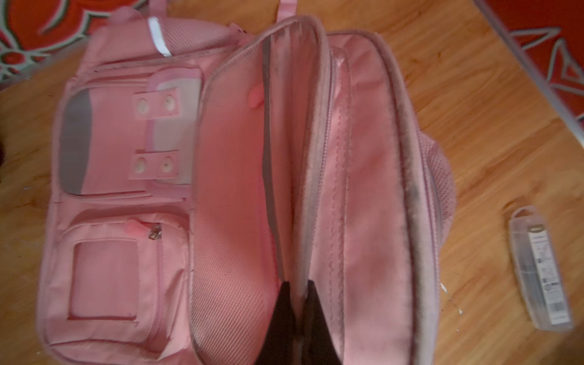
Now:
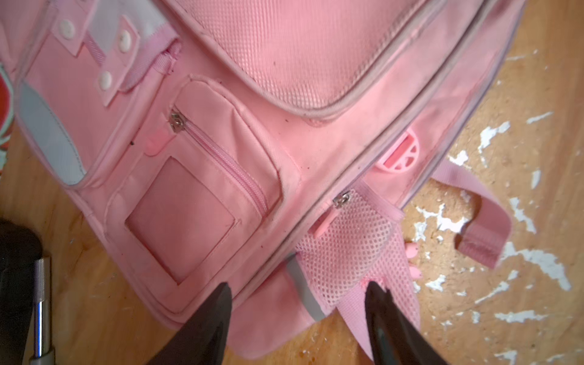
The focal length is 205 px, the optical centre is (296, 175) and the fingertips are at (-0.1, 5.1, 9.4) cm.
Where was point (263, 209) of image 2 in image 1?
[151, 335]
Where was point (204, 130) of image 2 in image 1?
[164, 255]
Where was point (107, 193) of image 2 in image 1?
[82, 215]
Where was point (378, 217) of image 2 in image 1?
out of view
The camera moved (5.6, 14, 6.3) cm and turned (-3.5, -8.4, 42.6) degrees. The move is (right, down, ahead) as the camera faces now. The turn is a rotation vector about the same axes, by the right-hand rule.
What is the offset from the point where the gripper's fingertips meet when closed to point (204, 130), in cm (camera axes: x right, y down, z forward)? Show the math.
In image 1: (164, 255)
Lens distortion: small
With the camera's turn undone = (164, 255) rotated by (3.5, 8.4, -42.6) degrees = (279, 290)
Shift in y = 290 − 130 = 160 px
Pixels from centre = 290 − 175 = 115 px
Depth = (focal length × move down − pixels from centre × move ahead) / shift = (205 × 14 − 115 × 6.3) / 160 = (2870 − 724.5) / 160 = 2145.5 / 160 = 13.4 cm
Right of the camera = (x − centre x) × depth / focal length = (204 − 296) × 13.4 / 205 = -6.0 cm
Down from the camera = (y − centre y) × depth / focal length = (130 − 175) × 13.4 / 205 = -2.9 cm
From the fingertips = (right, down, depth) − fingertips = (-6.0, -2.9, 13.4) − (-0.1, 5.1, 9.4) = (-5.9, -8.0, 4.0) cm
Would the fingertips close on that exact spot? no
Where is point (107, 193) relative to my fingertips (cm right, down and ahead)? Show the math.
In image 1: (82, 215)
Lens distortion: small
With the camera's turn undone = (82, 215) rotated by (3.5, 8.4, -42.6) degrees = (204, 306)
Shift in y = 306 − 193 = 113 px
Pixels from centre = 306 − 175 = 131 px
Depth = (focal length × move down − pixels from centre × move ahead) / shift = (205 × 14 − 131 × 6.3) / 113 = (2870 − 825.3) / 113 = 2044.7 / 113 = 18.1 cm
Right of the camera = (x − centre x) × depth / focal length = (107 − 296) × 18.1 / 205 = -16.7 cm
Down from the camera = (y − centre y) × depth / focal length = (193 − 175) × 18.1 / 205 = 1.6 cm
From the fingertips = (right, down, depth) − fingertips = (-16.7, 1.6, 18.1) − (-0.1, 5.1, 9.4) = (-16.6, -3.5, 8.7) cm
Would the fingertips close on that exact spot? no
